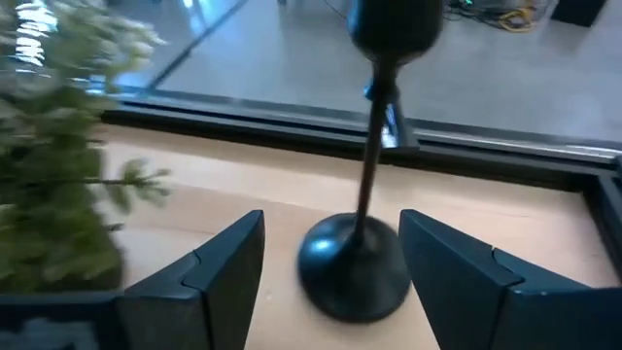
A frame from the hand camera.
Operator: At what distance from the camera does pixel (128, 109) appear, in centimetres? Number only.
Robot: 29.5
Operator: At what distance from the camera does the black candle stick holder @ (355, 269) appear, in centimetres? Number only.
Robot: 17.9
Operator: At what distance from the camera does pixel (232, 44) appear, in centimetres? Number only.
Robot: 221.4
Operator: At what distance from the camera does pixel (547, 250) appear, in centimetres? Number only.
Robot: 19.6
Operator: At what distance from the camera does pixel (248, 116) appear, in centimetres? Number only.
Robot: 27.4
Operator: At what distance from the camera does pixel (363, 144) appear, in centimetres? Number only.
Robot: 24.9
